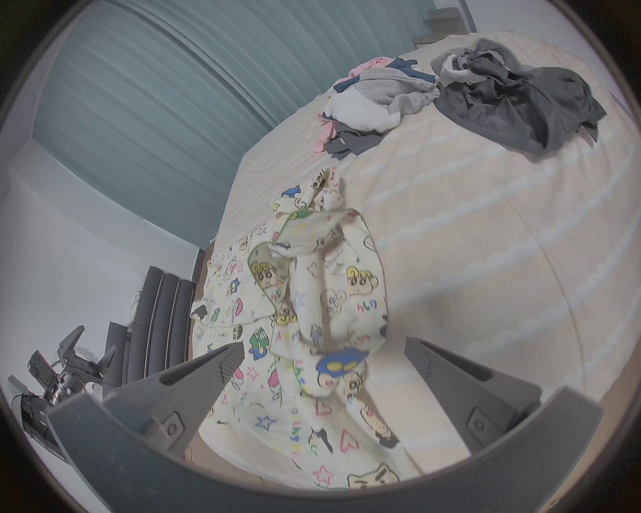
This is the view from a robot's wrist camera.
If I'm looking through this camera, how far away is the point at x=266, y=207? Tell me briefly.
The depth of the point at x=266, y=207 is 456 millimetres.

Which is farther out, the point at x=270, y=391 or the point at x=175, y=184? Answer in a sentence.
In terms of distance to the camera, between the point at x=270, y=391 and the point at x=175, y=184 the larger belongs to the point at x=175, y=184.

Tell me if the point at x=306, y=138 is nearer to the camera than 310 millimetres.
no

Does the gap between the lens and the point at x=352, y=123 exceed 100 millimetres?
yes

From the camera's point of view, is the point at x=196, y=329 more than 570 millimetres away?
no

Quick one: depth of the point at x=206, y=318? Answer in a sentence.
The z-distance from the camera to the point at x=206, y=318 is 373 millimetres.

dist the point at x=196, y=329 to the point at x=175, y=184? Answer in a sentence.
From the point at x=196, y=329 to the point at x=175, y=184 it is 1591 millimetres.

